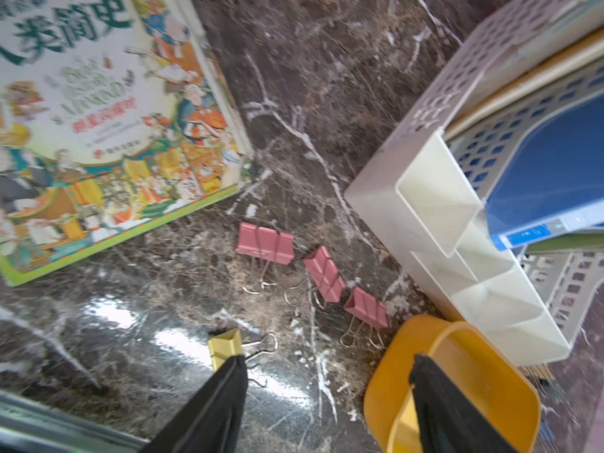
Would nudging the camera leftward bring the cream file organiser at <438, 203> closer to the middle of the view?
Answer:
no
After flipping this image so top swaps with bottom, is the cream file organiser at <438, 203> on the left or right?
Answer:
right
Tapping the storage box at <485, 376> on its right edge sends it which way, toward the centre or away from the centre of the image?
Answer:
toward the centre
